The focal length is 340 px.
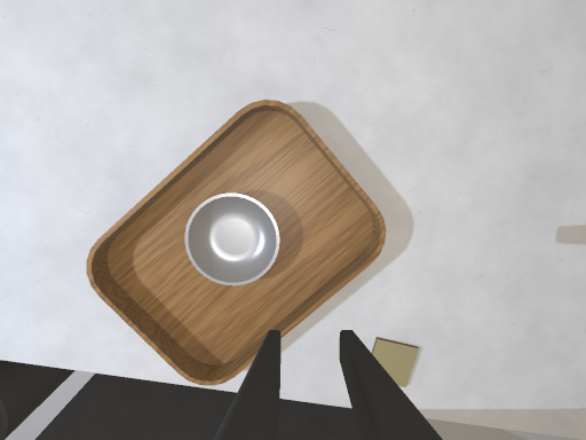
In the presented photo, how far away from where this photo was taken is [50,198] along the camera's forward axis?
322mm

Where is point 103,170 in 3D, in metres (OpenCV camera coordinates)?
(-0.180, -0.047, 0.319)

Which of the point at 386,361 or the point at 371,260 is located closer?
the point at 371,260

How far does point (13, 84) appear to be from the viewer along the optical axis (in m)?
0.305

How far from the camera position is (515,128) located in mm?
323

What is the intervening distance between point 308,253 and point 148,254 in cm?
15.7

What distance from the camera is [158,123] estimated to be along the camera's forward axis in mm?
314

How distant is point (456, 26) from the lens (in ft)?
1.008

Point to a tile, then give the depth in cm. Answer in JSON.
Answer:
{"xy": [395, 359], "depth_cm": 35.3}

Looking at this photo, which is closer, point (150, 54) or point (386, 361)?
point (150, 54)

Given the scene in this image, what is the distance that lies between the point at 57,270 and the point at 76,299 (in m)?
0.033

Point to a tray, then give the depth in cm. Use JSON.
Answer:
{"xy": [300, 275], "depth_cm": 33.7}

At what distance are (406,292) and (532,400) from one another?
0.193 m

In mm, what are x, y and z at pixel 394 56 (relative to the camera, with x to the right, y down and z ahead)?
(93, -150, 310)

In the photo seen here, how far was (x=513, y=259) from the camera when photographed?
34.4 centimetres

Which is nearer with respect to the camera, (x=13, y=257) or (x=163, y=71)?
(x=163, y=71)

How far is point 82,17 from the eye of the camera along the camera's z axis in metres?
0.298

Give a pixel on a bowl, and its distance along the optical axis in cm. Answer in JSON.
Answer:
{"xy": [231, 238], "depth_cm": 32.6}

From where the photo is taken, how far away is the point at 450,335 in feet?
1.165

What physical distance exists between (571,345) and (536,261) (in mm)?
105
